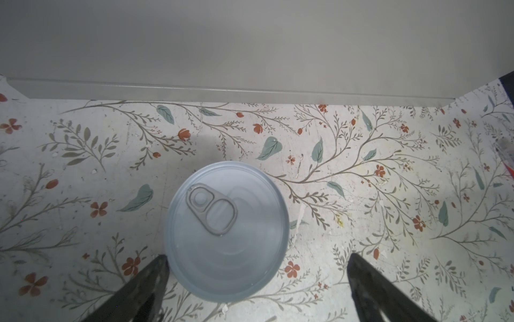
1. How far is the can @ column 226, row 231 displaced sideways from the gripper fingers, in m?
0.018 m to the left
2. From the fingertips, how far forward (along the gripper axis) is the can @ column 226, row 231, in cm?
Roughly 1.9 cm
